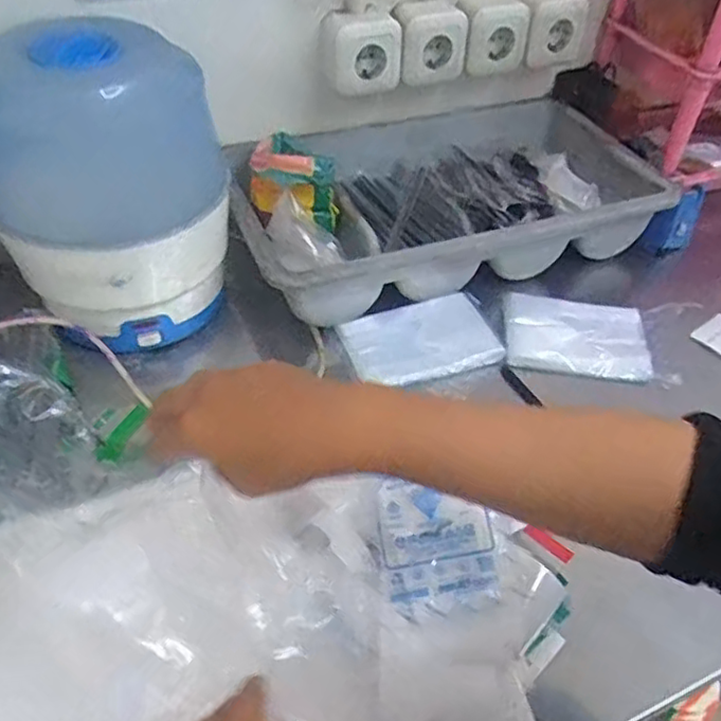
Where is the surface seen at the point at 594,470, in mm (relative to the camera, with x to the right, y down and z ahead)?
(119, 56, 339)

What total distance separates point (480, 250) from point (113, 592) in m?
0.482

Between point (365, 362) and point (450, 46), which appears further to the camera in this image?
point (450, 46)

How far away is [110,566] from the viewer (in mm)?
445

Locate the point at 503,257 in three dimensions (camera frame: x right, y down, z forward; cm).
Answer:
(15.7, -11.2, 73.8)

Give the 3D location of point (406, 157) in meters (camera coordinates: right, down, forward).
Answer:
(0.056, -0.246, 0.828)

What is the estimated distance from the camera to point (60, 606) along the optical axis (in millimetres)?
433

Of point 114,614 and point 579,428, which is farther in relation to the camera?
point 114,614

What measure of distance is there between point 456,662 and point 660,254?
25.03 inches

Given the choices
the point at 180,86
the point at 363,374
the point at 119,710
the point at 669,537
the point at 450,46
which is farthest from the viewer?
the point at 450,46

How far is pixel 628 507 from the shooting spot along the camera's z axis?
336 millimetres

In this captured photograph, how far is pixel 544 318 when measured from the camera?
2.422 feet

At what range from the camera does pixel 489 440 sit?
34.6cm

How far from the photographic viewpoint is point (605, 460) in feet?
1.113

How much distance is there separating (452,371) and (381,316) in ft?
0.321

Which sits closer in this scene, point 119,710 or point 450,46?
point 119,710

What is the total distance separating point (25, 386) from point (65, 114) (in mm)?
225

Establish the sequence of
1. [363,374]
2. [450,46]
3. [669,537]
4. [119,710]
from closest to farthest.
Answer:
[669,537] → [119,710] → [363,374] → [450,46]

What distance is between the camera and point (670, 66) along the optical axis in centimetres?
81.9

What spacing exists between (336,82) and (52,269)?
1.220 ft

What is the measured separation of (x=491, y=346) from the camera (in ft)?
2.271

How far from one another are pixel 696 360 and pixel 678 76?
0.379 metres

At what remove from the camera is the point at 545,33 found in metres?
0.807
